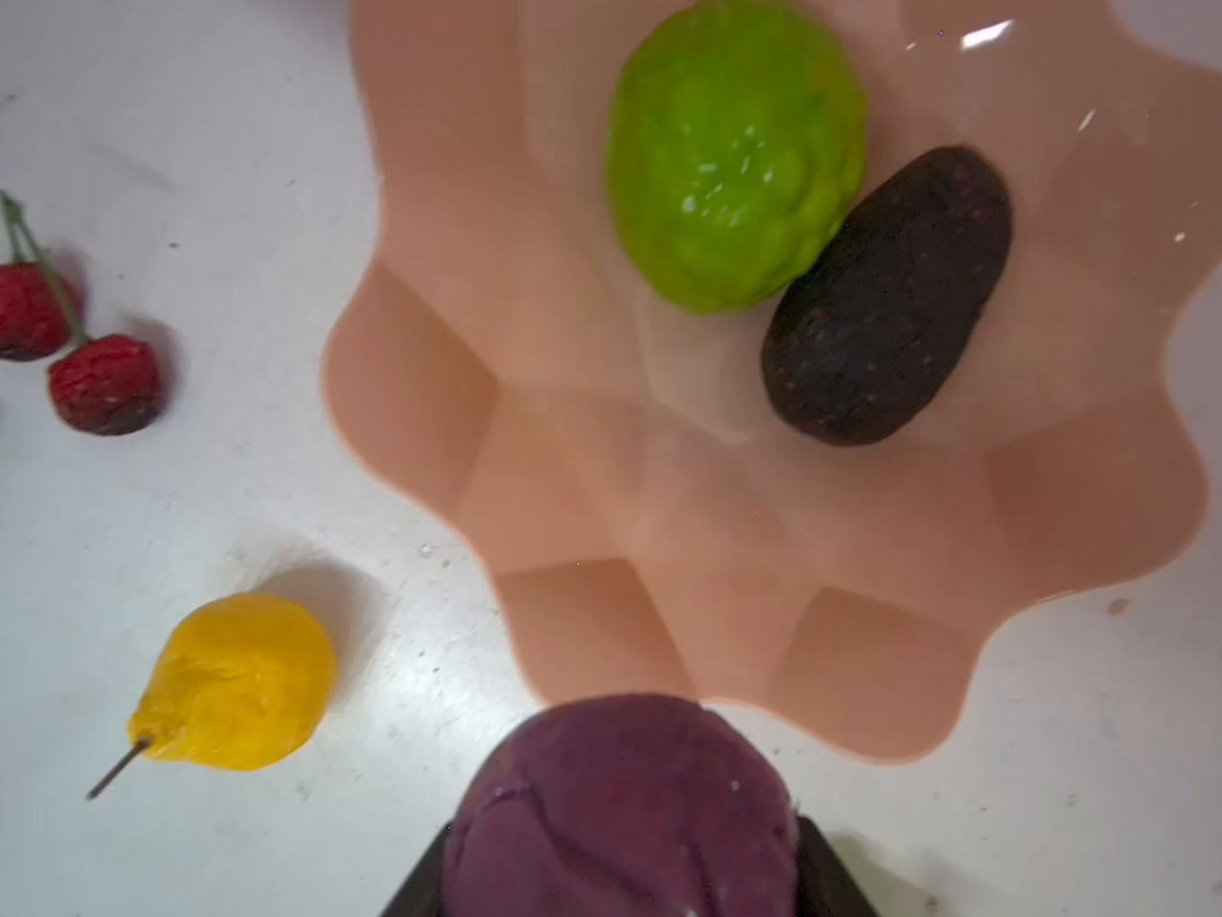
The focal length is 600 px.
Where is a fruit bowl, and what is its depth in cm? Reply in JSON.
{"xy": [706, 557], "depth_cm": 20.7}
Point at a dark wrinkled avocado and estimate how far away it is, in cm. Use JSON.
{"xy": [873, 321], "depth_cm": 16.5}
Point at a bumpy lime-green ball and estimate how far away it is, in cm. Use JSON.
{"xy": [736, 123], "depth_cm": 14.4}
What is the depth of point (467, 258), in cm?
18.1
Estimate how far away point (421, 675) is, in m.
0.232
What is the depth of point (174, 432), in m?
0.219
